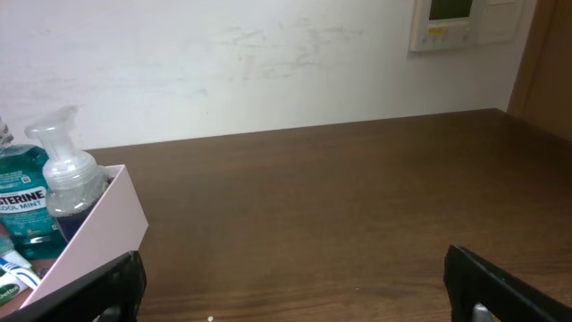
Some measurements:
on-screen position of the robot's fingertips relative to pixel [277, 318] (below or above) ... Above.
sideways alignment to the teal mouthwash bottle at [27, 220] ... Left 0.27 m.
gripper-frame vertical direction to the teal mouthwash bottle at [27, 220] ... Down.
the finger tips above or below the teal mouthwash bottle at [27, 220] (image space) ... Below.
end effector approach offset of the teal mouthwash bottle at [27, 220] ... 0.18 m.
